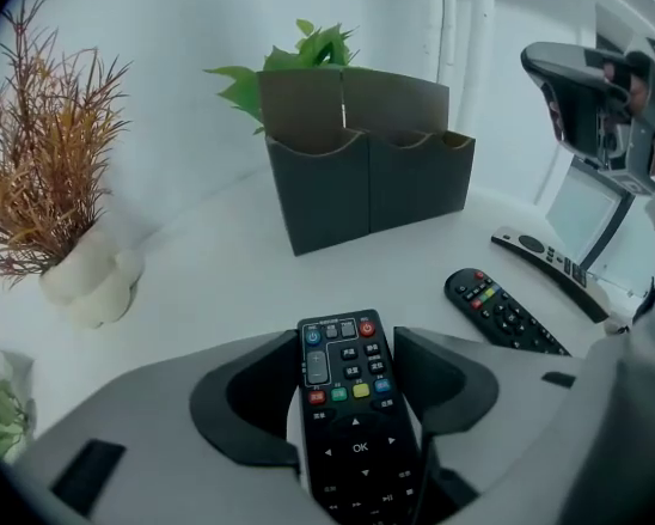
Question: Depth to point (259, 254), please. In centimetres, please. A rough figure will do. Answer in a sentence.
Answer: By my estimate, point (259, 254) is 18 cm from the camera.

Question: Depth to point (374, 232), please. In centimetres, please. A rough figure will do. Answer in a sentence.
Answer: By my estimate, point (374, 232) is 19 cm from the camera.

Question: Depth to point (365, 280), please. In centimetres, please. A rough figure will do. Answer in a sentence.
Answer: By my estimate, point (365, 280) is 15 cm from the camera.

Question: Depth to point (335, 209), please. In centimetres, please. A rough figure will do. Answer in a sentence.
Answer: By my estimate, point (335, 209) is 16 cm from the camera.

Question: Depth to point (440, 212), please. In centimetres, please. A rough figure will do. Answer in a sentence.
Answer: By my estimate, point (440, 212) is 20 cm from the camera.

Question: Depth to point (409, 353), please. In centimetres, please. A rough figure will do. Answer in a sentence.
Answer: By my estimate, point (409, 353) is 8 cm from the camera.

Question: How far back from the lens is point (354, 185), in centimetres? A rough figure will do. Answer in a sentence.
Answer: The range from the camera to point (354, 185) is 15 cm.

